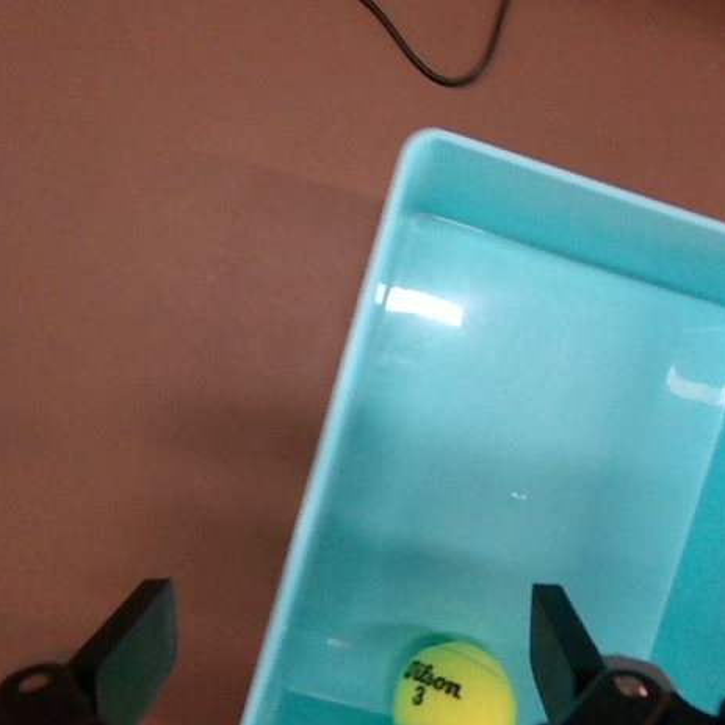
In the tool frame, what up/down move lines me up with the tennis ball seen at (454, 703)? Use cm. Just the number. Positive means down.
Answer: 12.6
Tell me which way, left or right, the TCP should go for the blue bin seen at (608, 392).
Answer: right
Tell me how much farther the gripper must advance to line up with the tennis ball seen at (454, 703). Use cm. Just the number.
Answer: 13.4
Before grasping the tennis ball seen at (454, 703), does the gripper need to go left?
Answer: no
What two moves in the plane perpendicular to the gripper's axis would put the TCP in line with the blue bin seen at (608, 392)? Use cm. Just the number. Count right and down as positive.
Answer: (14.0, -2.7)
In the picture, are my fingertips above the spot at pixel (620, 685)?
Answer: yes
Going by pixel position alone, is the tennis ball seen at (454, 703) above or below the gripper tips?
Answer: below
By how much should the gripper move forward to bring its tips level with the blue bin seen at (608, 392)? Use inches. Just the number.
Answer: 8.2
